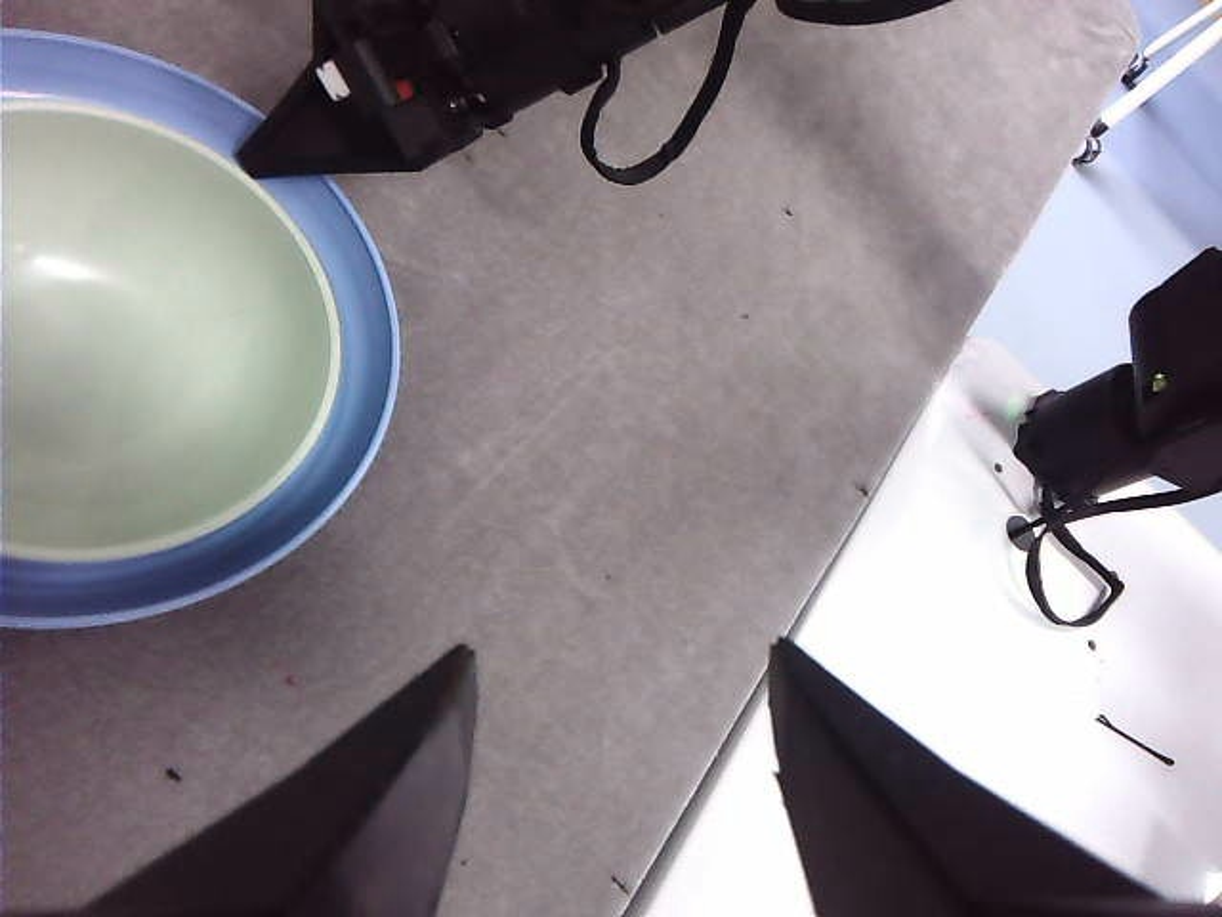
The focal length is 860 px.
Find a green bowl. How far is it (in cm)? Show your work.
Pixel: (153, 325)
Edge pixels: (169, 130), (169, 547)
Apparent span = 547 − 130 = 417 px
Real span ≈ 13.4 cm
Distance from the camera = focal length × real span / apparent span = 860 × 13.4 / 417 = 27.6 cm
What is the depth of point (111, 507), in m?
0.273
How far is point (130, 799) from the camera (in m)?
0.267
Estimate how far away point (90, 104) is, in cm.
27.8
